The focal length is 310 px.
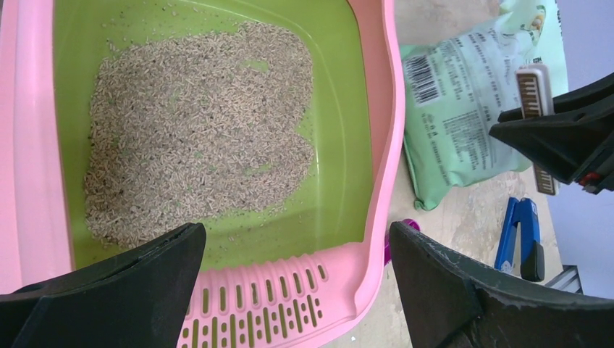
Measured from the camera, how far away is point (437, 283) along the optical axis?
0.305 ft

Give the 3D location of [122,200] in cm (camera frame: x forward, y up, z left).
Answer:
(26.6, -2.0, 16.3)

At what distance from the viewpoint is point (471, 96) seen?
14.78 inches

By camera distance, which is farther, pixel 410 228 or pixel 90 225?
pixel 90 225

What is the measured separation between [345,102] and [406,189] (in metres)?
0.17

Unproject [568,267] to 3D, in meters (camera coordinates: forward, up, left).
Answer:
(0.649, -0.190, -0.541)

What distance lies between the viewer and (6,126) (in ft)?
0.50

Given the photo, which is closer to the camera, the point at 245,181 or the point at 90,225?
the point at 90,225

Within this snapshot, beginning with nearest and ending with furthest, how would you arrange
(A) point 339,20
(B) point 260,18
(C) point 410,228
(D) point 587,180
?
(C) point 410,228 < (D) point 587,180 < (A) point 339,20 < (B) point 260,18

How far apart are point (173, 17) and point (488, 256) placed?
1.851 feet

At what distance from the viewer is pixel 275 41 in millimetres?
365

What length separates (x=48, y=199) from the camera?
0.511 ft

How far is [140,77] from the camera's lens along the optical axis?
0.29m

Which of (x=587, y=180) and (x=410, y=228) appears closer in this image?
(x=410, y=228)

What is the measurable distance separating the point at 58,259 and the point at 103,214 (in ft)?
0.35

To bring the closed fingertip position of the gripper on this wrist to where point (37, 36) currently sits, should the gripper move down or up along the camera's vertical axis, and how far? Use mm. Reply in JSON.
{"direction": "up", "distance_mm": 91}

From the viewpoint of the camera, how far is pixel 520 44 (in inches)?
14.61

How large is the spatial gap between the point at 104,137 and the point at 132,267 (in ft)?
0.75

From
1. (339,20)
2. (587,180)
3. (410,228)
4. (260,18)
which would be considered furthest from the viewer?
(260,18)

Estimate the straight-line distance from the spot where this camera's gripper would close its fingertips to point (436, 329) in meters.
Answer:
0.07

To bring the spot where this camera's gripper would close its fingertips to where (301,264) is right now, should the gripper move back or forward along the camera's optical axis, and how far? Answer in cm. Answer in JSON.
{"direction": "forward", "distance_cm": 11.6}

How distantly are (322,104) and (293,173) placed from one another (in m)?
0.09

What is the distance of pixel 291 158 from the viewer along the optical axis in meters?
0.35

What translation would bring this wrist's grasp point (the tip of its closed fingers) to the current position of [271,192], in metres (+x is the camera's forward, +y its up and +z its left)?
(0.189, 0.008, 0.035)

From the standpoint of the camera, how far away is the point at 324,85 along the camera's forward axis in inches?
14.70

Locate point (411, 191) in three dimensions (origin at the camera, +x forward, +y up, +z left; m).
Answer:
(0.448, -0.020, -0.144)

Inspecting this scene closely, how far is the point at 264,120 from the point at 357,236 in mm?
157
